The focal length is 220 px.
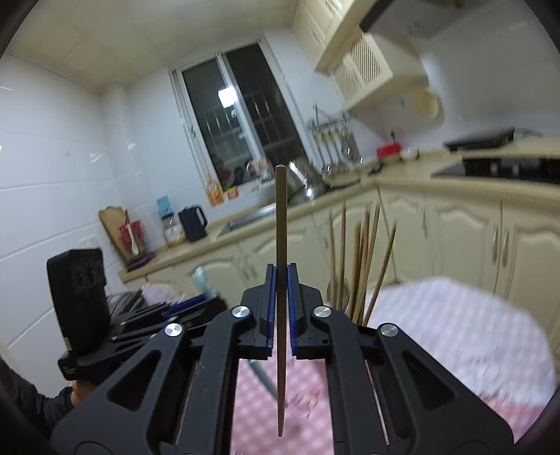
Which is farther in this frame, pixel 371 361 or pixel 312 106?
pixel 312 106

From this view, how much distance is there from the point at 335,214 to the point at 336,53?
4.101ft

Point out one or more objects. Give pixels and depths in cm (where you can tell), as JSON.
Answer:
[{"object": "single wooden chopstick", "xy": [280, 216]}, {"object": "white fringed cloth", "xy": [455, 315], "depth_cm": 24.0}]

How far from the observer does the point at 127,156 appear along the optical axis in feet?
4.39

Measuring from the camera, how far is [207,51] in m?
1.49

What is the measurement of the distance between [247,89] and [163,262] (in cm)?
151.2

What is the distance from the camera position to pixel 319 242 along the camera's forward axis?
119.2 cm

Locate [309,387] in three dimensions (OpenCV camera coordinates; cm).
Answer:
(4.1, 25.9, 24.8)

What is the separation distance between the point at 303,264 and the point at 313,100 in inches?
51.61

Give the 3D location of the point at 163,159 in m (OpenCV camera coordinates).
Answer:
(-0.968, -0.458, 1.532)

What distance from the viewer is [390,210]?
3.688 feet

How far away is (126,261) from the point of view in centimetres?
117.2

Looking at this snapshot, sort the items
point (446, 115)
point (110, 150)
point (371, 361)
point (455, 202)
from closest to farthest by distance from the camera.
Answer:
1. point (371, 361)
2. point (455, 202)
3. point (446, 115)
4. point (110, 150)

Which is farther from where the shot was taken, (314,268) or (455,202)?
(314,268)

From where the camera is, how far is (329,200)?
116.4 cm

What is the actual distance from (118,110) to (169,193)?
0.89m

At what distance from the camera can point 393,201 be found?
1060mm

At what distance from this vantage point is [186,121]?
1.61 m
